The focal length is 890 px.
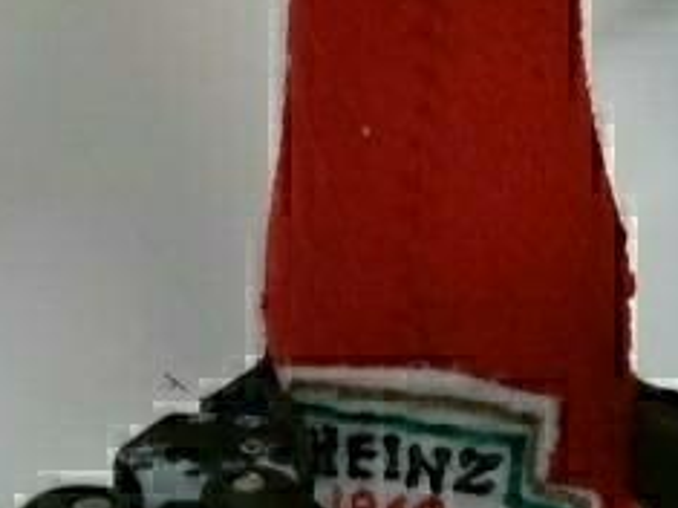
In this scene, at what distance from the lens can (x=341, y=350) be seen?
5.49 inches

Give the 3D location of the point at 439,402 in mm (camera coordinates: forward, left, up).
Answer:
(140, -15, -23)

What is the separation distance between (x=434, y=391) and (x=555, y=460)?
0.021 metres

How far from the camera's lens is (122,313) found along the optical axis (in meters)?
0.289

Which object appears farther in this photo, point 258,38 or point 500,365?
point 258,38

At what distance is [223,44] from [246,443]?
0.655 feet

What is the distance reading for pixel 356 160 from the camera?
0.143 metres

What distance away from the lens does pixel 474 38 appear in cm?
14.7

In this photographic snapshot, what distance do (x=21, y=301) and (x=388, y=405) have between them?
0.187 metres

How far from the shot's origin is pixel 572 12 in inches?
5.93

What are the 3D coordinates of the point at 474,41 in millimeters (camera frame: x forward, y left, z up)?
(147, -22, 35)

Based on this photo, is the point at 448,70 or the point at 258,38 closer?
the point at 448,70

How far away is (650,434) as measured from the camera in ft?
0.492

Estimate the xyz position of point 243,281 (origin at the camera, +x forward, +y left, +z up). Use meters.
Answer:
(0.294, 0.032, -0.009)

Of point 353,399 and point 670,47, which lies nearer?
point 353,399

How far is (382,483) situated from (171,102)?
0.188 m

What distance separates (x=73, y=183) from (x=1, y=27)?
0.190ft

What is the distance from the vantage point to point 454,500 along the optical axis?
13.9 cm

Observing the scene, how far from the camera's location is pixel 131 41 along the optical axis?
0.293 meters

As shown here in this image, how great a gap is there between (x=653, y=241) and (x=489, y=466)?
0.603ft

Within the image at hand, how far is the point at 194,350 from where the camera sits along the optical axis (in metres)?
0.291
